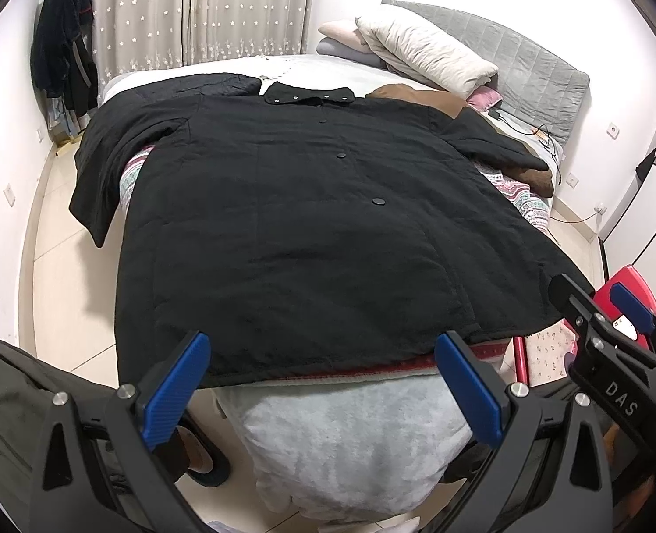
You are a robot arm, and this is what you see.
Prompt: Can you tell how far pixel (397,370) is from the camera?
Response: Looks like 7.2 in.

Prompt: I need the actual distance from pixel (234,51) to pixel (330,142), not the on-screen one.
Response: About 84.5 in.

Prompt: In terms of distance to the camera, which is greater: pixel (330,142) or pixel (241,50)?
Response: Pixel (241,50).

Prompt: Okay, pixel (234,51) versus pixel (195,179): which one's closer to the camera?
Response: I'd say pixel (195,179).

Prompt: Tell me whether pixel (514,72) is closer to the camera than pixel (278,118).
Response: No.

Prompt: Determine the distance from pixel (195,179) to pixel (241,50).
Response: Somewhere around 90.0 in.

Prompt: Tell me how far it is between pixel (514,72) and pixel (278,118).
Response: Roughly 69.0 in.

